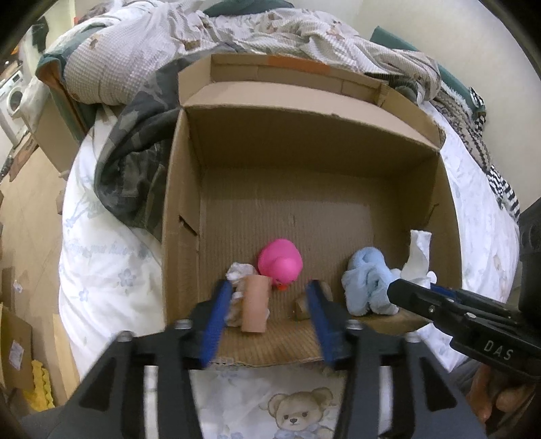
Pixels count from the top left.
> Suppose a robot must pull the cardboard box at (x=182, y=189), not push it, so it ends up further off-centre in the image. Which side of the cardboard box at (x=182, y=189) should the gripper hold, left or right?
left
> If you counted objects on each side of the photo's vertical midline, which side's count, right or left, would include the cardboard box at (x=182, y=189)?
left
